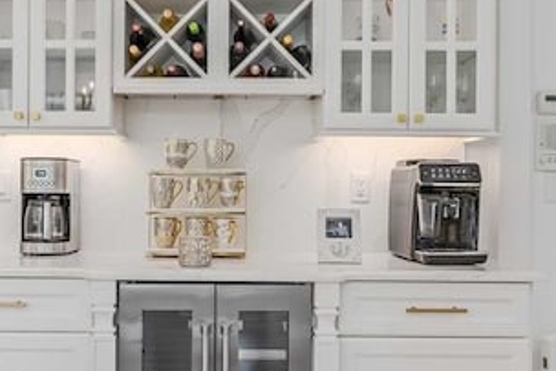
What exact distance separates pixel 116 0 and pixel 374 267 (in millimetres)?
1331

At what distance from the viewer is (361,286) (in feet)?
8.09

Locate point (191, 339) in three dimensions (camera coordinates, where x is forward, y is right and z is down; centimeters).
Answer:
(241, -29, 50)

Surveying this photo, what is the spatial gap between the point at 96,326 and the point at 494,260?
1.59 metres

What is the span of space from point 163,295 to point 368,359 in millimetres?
708

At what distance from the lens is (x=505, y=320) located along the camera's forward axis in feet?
8.20

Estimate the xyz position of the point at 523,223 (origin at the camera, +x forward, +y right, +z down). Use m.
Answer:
(3.02, 0.97, 0.15)

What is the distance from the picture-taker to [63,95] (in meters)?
2.66

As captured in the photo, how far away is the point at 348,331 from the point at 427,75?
98 cm

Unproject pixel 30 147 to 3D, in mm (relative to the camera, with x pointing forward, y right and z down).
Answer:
(2962, -1019, -158)

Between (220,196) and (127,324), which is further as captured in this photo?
(220,196)

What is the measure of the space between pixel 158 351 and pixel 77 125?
2.89 ft

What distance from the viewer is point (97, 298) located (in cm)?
238

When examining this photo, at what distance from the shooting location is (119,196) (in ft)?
9.82

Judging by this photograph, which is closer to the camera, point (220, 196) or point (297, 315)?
point (297, 315)

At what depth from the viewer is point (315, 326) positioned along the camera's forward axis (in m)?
2.43

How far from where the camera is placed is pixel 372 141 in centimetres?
304

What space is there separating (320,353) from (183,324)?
458mm

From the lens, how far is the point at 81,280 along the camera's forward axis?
2399mm

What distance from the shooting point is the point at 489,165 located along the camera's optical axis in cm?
304

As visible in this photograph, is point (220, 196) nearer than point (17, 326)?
No
